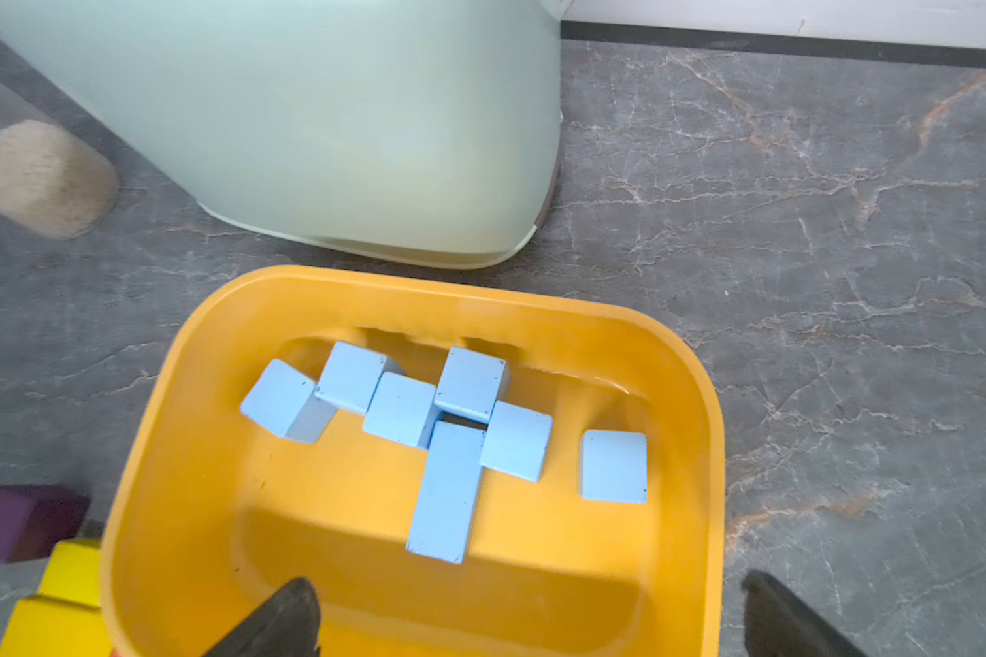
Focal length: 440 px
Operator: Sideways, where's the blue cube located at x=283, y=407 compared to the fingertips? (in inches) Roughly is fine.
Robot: left by 5
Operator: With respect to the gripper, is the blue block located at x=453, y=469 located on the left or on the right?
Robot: left
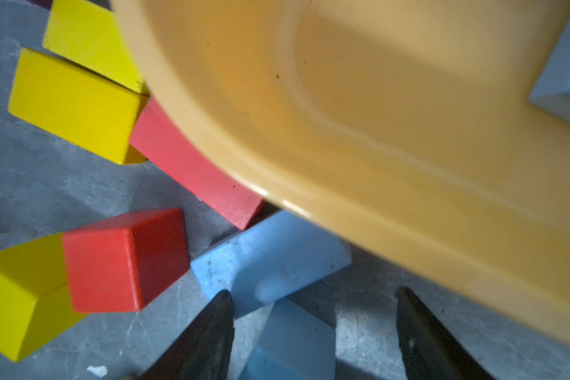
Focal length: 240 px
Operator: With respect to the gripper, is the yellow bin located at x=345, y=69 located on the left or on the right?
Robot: right
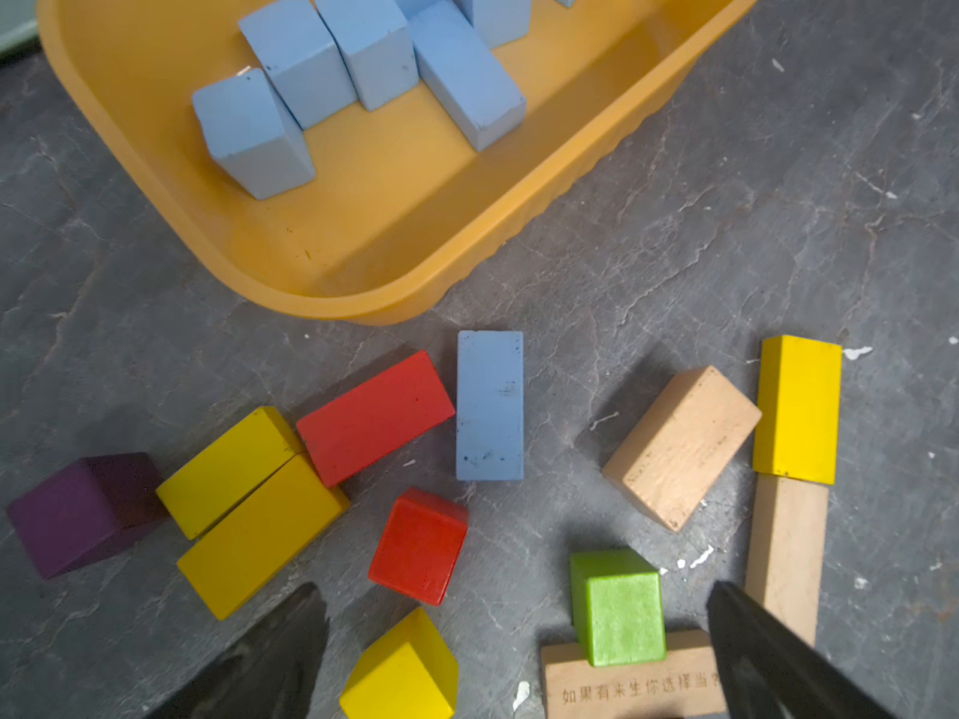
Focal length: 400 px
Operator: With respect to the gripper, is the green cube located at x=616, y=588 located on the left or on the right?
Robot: right
